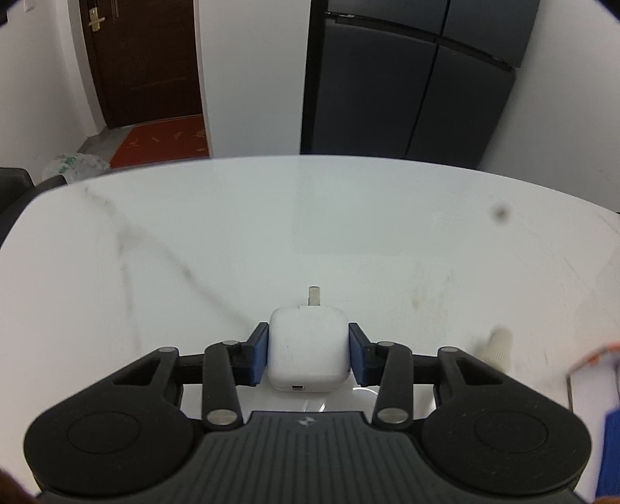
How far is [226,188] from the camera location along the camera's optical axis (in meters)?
0.27

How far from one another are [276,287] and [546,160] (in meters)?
1.20

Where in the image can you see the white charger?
[308,351]

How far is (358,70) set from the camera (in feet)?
2.76

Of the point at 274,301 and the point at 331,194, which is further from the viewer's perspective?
the point at 331,194

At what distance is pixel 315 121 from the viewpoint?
1.01 m

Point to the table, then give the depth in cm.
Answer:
[194, 240], 22.7 cm

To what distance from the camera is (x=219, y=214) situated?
24.6 cm

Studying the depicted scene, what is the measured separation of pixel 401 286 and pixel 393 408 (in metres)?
0.16

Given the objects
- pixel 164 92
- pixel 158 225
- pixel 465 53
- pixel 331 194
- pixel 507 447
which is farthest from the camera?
pixel 164 92

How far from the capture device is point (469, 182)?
1.026 ft

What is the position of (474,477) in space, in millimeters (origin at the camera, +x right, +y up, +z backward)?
(30, -38, -36)

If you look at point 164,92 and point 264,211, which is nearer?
point 264,211

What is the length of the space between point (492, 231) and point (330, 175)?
185mm

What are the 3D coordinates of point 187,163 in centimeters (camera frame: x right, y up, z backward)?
(-13.5, 11.5, -28.7)

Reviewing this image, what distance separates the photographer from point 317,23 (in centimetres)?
69.6

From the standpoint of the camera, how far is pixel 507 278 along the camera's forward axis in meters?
0.23

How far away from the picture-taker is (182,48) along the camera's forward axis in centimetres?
128.3

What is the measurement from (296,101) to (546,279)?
96.3 centimetres
